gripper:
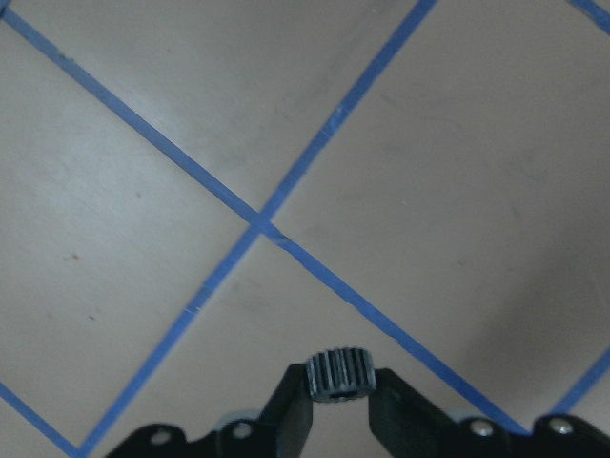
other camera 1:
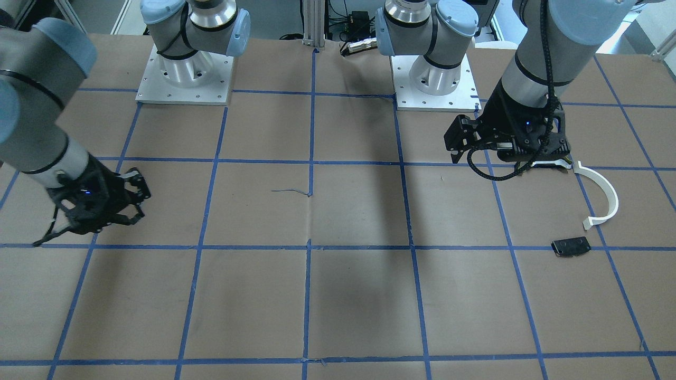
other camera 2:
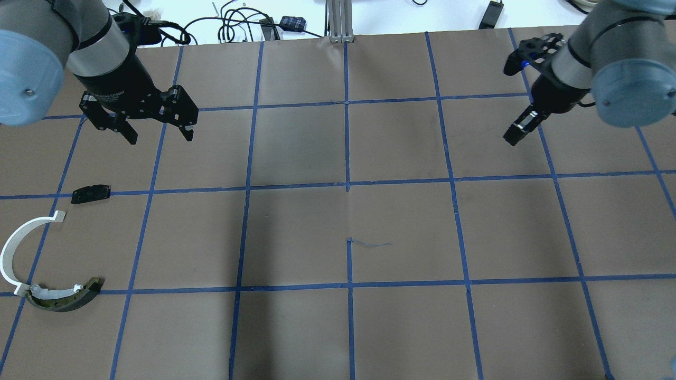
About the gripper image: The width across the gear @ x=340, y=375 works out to 0.02 metres.
